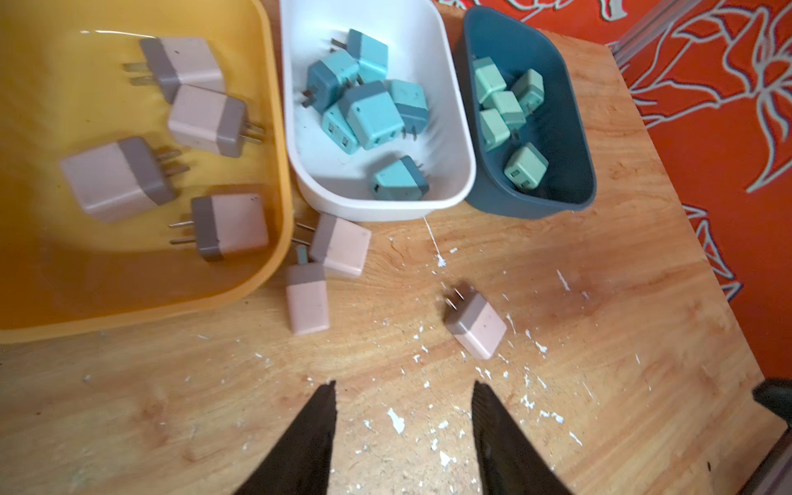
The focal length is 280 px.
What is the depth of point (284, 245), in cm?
17.3
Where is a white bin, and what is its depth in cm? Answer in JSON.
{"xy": [405, 23], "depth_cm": 31.8}
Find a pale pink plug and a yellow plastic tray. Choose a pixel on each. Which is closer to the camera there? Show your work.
Pale pink plug: at (474, 324), depth ≈ 25.2 cm
Yellow plastic tray: at (86, 274), depth ≈ 18.3 cm
Comparison: 18.3 < 25.2
Answer: yellow plastic tray
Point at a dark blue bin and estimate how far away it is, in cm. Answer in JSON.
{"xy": [496, 36], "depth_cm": 36.2}
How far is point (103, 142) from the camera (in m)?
0.206
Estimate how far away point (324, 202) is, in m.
0.212
